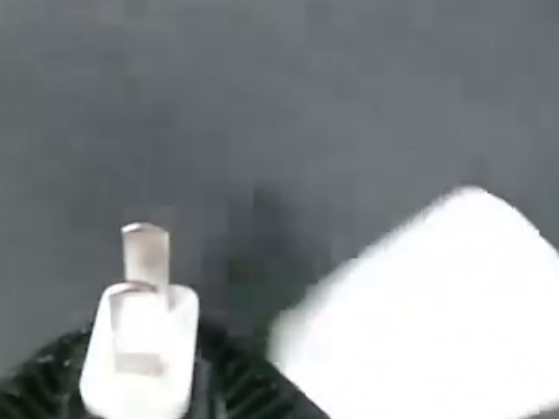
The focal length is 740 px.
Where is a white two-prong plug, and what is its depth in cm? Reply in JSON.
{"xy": [140, 395], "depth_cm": 11.5}
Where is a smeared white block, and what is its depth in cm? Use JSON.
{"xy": [446, 332], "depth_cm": 14.1}
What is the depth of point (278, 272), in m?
0.137
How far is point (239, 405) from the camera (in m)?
0.111
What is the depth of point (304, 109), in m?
0.118
